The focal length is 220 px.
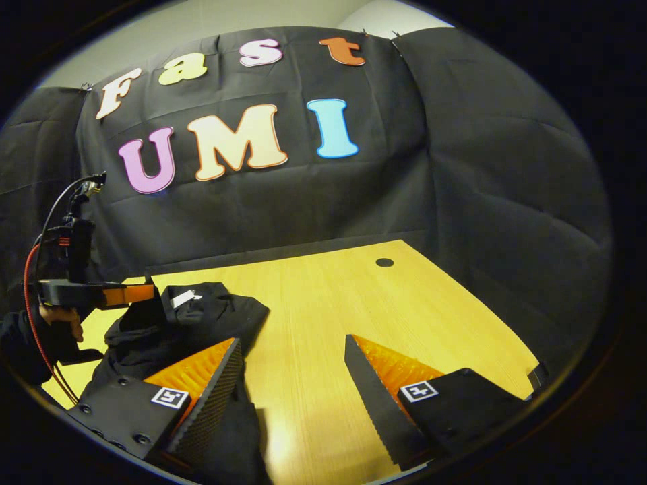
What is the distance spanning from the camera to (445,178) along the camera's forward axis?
913mm

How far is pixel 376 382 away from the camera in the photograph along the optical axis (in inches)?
3.44

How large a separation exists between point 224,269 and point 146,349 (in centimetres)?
41.8

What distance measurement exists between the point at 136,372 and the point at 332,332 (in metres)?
0.385

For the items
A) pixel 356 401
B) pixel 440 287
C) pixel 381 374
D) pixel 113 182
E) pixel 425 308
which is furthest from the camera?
pixel 113 182

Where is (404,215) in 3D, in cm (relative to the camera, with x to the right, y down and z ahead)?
(37.9, -14.6, 99.0)

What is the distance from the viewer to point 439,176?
0.943 meters

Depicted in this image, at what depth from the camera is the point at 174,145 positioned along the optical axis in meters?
0.665

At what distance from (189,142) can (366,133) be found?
71.3cm

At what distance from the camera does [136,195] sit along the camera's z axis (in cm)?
69.1

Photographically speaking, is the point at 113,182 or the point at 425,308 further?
the point at 113,182

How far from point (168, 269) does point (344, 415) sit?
976 mm

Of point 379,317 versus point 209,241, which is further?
point 209,241

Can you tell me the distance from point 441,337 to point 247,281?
0.501 meters

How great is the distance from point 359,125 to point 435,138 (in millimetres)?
396

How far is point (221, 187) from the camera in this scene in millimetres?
776

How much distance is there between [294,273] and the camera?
0.607 m

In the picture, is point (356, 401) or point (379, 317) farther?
point (379, 317)

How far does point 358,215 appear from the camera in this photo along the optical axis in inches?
37.18

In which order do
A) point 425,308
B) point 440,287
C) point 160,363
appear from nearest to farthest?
point 160,363, point 425,308, point 440,287

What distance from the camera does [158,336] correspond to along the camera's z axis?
31.1 cm

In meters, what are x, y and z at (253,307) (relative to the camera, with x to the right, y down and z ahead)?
(-0.150, 0.159, 0.446)

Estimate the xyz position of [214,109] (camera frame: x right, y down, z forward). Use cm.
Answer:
(-38.9, -61.9, 65.4)
